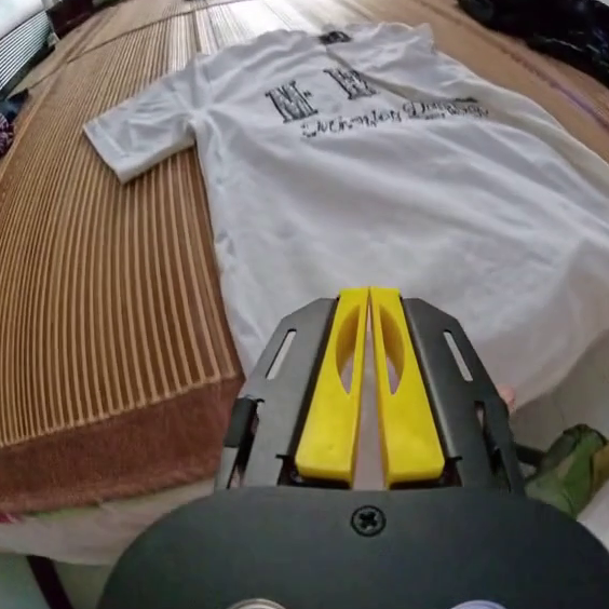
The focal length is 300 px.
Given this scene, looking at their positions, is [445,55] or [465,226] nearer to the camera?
[465,226]

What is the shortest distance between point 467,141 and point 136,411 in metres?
0.48

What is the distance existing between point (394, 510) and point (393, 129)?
1.322 feet

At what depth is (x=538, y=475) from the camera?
14.65 inches

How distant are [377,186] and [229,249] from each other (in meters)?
0.17

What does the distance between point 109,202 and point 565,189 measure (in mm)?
607

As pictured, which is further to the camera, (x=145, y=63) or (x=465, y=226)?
(x=145, y=63)

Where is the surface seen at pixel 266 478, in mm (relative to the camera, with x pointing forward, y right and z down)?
(63, -10, 39)

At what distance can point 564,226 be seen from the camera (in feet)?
0.87

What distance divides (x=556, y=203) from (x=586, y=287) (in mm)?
123

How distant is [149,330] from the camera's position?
269 mm

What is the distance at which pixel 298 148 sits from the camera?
0.34 metres

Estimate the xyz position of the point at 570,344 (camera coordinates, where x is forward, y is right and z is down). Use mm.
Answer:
(245, 286, 50)

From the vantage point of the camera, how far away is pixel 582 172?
0.975 feet

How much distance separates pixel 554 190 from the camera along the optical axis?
292 mm

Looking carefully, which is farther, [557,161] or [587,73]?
[587,73]

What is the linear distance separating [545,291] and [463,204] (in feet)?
0.42

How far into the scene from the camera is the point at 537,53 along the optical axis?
0.47m

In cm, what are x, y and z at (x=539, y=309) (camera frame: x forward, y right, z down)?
(23.1, 22.1, 0.7)

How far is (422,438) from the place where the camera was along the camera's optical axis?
65mm

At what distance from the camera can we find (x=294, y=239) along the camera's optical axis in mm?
295
